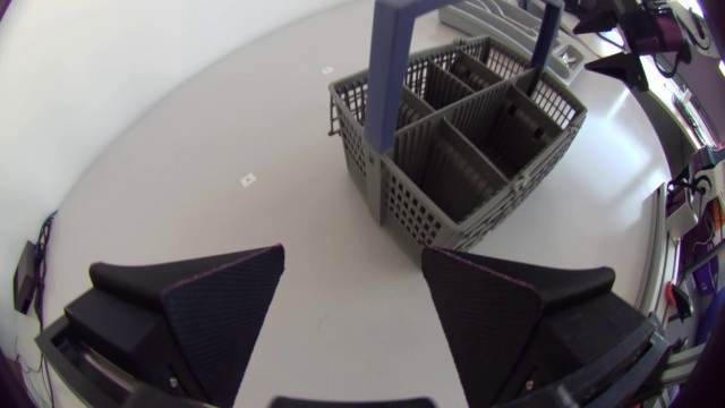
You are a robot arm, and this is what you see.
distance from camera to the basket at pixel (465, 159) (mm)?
187 mm.

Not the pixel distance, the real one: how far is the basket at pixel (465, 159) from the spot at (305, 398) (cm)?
25.2 cm.

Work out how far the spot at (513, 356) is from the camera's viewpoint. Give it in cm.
4.2 cm.

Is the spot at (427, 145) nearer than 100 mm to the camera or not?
No.

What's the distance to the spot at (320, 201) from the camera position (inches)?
10.9 in.

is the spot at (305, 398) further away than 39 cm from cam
No.

